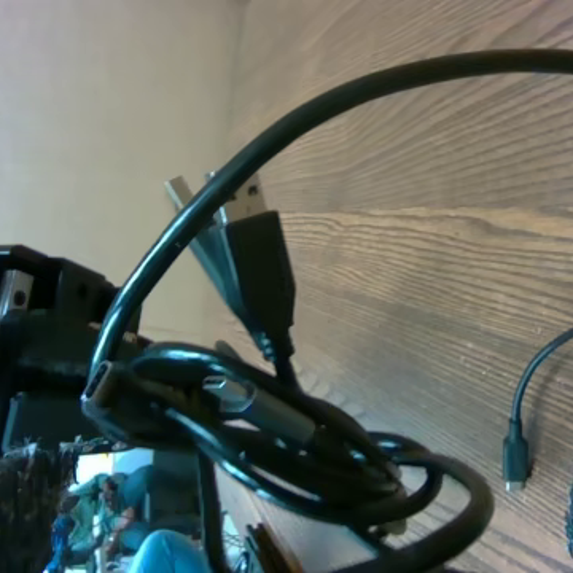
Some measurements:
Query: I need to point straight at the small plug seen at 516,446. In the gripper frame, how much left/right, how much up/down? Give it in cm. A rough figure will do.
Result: right 10 cm and down 12 cm
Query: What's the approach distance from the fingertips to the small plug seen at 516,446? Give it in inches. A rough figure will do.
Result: 5 in
